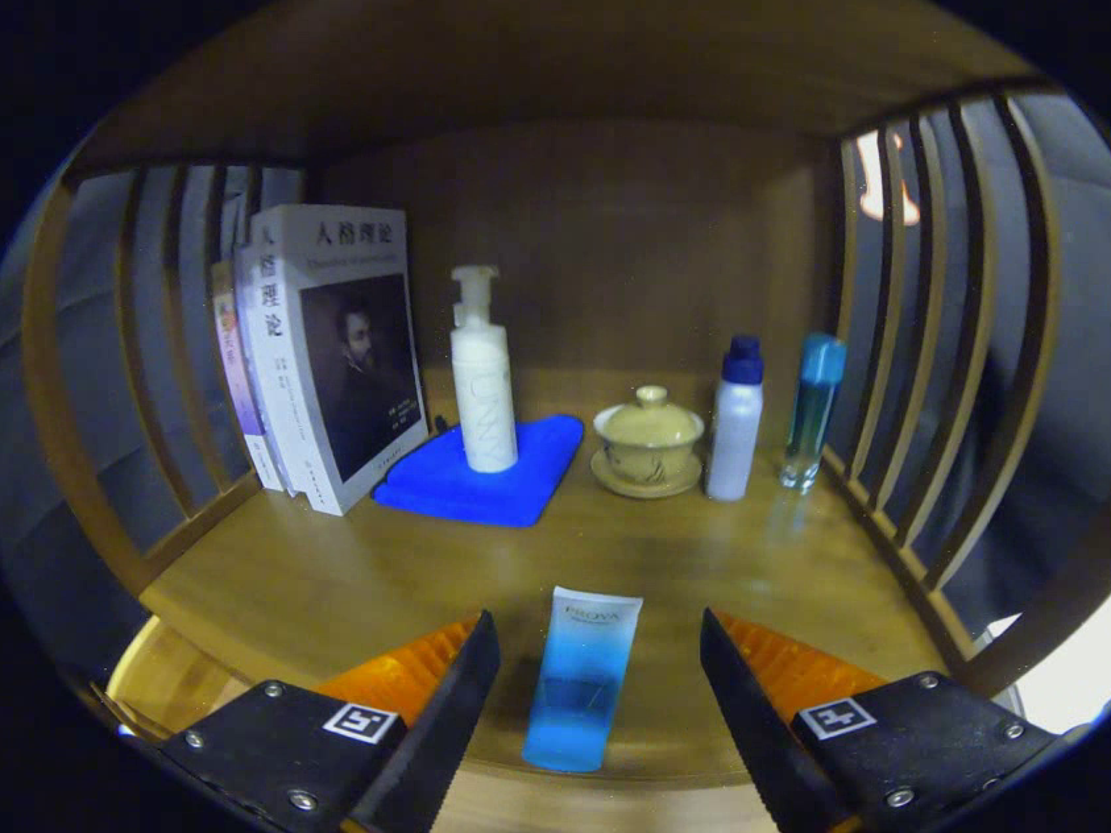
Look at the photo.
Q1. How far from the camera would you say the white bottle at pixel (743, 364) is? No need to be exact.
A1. 267 mm

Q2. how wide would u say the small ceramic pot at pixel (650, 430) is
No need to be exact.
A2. 65 mm

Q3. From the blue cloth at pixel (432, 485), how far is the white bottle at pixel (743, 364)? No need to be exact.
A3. 236 mm

